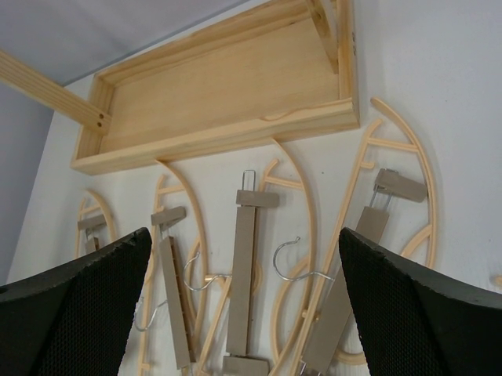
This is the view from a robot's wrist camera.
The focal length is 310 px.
(1) Does the straight brown-grey clamp bar @ (389,183) measure less than 4.4 centimetres from side to side? Reply YES or NO.
Solution: YES
(2) Need depth of the straight brown-grey clamp bar @ (389,183) from the camera. Say it as you would aloud.
Solution: thirty-six centimetres
